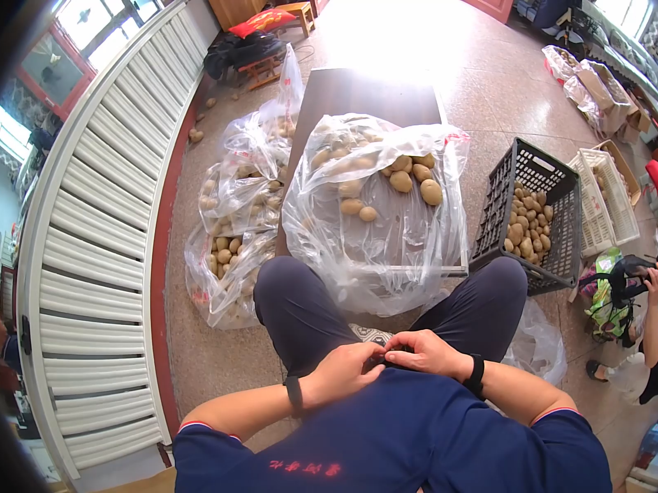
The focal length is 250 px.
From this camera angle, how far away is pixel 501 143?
0.945m

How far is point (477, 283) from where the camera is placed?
442 millimetres

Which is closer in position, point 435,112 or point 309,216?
point 309,216

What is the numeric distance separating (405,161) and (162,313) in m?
1.127

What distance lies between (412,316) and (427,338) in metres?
0.499

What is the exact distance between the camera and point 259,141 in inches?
36.86

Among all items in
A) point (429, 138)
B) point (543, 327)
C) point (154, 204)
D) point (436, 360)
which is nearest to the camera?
point (436, 360)

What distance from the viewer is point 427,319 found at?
67.2 cm

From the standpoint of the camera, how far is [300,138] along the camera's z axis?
2.574 feet

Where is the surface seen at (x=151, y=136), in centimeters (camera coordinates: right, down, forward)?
(-83.0, -49.9, 87.0)

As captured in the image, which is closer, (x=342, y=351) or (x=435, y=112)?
(x=342, y=351)

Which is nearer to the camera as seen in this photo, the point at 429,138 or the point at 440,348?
the point at 440,348

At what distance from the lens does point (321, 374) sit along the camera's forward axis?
0.355 metres

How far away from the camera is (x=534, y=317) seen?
68.7cm

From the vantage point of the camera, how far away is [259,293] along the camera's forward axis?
47.9 centimetres

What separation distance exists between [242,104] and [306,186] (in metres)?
1.046

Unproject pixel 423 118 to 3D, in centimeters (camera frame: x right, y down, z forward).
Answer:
(31.1, -43.8, 73.8)

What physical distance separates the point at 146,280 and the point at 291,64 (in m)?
0.982

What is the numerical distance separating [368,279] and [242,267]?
43.6 cm

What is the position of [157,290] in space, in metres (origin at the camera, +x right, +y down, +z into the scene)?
(-0.744, 0.183, 0.895)

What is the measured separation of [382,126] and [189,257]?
2.890 ft

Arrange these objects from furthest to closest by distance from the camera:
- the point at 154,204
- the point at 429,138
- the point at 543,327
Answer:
1. the point at 154,204
2. the point at 543,327
3. the point at 429,138

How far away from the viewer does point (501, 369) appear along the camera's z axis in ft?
0.987
